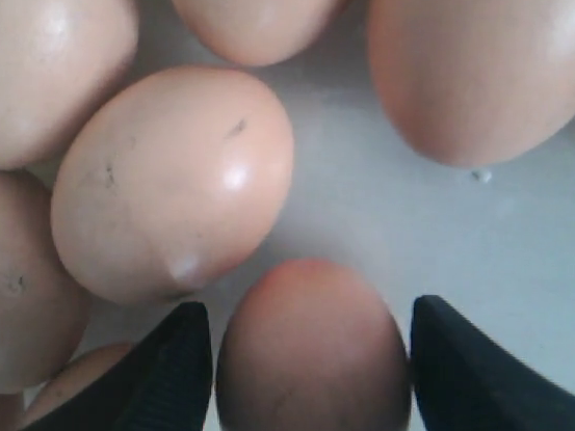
In camera coordinates, the point at 570,292 has a depth of 5.2 in.
From where the picture was taken, the point at 220,266 is about 4.0 in away.
The camera is separated from the point at 119,375 by 3.5 in.
The depth at the point at 16,350 is 4.5 in.
Comparing how far the point at 446,84 and the point at 2,217 are from the camera, the farther is the point at 2,217.
From the look of it, the point at 291,33 is 3.7 in from the camera.
The straight-line distance between the point at 291,33 and the point at 446,84 is 1.2 in.
